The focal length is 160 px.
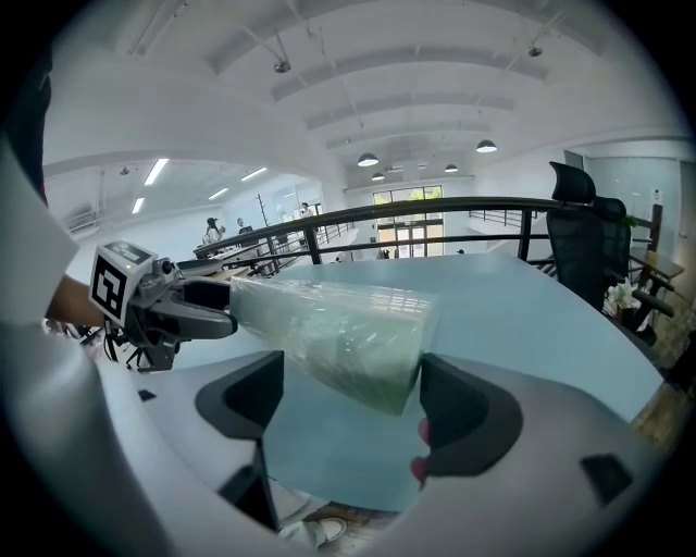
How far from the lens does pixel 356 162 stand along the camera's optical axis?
578.7 cm

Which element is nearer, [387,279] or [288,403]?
[288,403]

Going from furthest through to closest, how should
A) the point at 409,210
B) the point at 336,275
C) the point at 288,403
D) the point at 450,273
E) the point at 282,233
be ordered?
the point at 282,233 → the point at 409,210 → the point at 336,275 → the point at 450,273 → the point at 288,403

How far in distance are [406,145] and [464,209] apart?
613.2 cm

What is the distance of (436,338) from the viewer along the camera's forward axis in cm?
28.8

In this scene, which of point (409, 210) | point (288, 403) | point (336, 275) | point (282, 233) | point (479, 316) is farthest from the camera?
point (282, 233)

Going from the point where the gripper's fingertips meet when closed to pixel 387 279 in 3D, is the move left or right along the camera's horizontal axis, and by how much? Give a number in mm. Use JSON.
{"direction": "right", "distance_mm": 155}

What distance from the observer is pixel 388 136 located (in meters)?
4.17

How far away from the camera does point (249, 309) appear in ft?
0.43

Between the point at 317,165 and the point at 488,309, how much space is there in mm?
5384

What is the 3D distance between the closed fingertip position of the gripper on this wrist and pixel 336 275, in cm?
60.1

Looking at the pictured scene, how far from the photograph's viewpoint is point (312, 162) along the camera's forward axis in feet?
13.54

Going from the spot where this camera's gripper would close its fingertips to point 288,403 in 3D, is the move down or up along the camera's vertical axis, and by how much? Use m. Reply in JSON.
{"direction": "down", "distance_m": 0.156}

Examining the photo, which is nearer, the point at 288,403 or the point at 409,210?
the point at 288,403

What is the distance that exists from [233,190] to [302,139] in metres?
3.52

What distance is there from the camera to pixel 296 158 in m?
3.46

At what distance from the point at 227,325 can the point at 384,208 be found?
3.010ft

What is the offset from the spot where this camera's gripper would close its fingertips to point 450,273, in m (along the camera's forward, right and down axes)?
(0.434, 0.384, -0.050)

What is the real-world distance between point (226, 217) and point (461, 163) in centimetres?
965.8

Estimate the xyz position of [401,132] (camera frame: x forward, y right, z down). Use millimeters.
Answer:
(3989, 1673, -4348)

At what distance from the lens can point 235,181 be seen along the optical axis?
4.68 m

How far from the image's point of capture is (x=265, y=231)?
1132mm

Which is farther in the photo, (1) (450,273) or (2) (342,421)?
(1) (450,273)

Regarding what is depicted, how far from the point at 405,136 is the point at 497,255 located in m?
6.27

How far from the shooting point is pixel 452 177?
17.663ft

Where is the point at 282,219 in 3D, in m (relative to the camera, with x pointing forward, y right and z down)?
(5.720, -2.446, -2.009)

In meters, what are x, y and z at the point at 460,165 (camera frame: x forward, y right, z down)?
(4.917, 4.374, -4.149)
